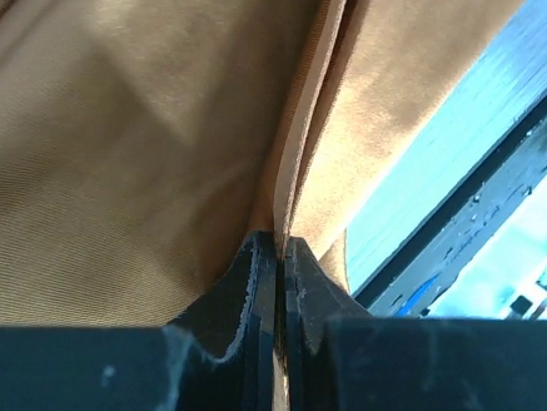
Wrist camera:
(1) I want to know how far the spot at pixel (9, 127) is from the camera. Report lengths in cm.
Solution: 10.2 centimetres or so.
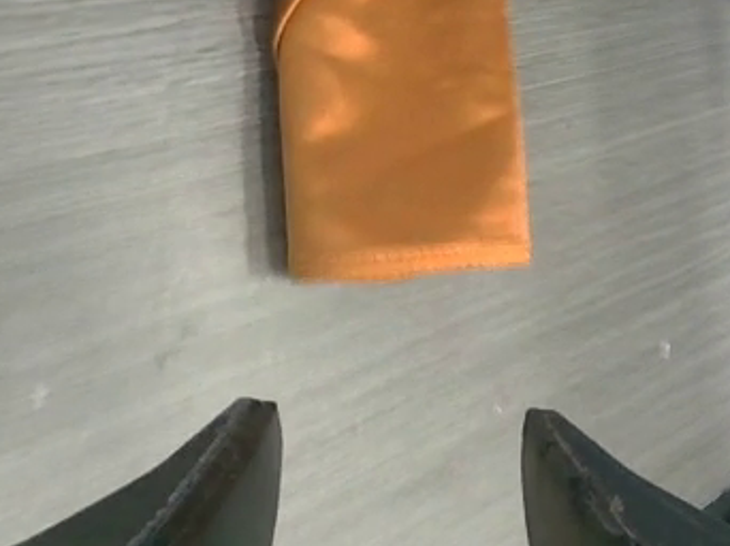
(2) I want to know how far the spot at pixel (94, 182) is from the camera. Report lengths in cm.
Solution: 23.9 centimetres or so.
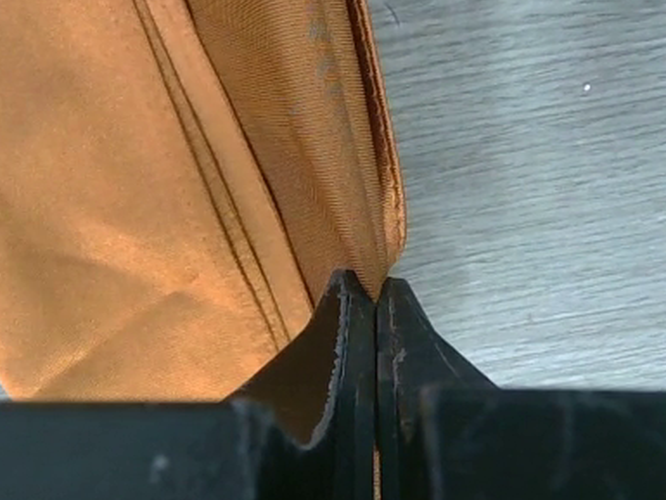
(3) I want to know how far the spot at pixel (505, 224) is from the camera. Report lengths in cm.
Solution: 19.3 centimetres or so.
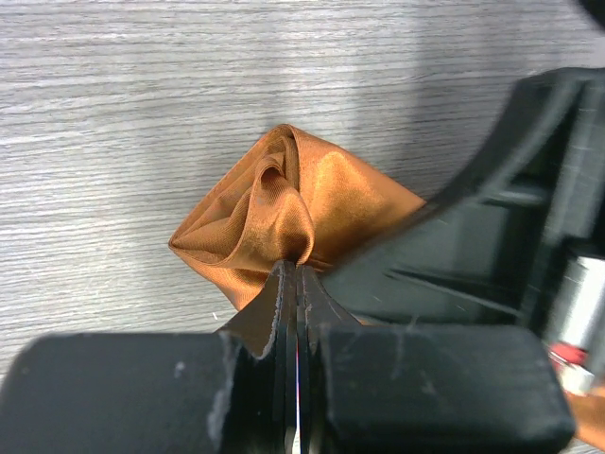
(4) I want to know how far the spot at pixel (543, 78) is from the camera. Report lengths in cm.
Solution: 10.9 centimetres or so.
